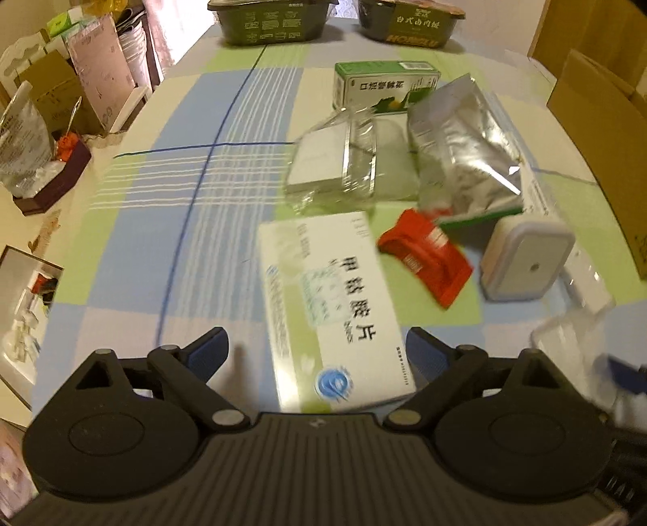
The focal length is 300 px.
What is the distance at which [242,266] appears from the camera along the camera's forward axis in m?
0.207

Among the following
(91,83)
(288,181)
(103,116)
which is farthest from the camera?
(103,116)

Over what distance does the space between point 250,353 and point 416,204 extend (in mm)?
173

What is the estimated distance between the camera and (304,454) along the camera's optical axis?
50mm

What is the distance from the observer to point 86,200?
0.593m

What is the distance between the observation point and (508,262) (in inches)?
6.56

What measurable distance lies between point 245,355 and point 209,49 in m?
0.495

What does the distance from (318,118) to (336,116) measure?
0.084m

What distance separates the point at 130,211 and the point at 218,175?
0.088m

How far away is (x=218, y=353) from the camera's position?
4.91 inches

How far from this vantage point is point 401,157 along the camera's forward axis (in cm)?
23.1

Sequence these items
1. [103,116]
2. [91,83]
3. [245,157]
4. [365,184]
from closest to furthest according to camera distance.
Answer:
[365,184] < [245,157] < [91,83] < [103,116]

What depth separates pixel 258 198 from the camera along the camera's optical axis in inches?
9.39

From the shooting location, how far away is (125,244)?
214 mm

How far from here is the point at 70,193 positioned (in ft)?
2.001

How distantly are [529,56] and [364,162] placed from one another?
74.2cm

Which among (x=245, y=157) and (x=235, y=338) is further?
(x=245, y=157)

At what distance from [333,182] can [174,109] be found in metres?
0.250

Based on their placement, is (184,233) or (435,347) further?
(184,233)

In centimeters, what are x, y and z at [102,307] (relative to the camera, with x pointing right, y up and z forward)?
(-16.3, -3.8, 18.5)

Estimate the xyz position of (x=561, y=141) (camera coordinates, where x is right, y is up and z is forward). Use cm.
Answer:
(36.0, 17.1, 31.0)

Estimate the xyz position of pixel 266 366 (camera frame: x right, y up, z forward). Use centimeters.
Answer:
(-3.0, -6.5, 17.2)

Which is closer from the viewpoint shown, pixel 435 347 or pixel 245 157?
pixel 435 347
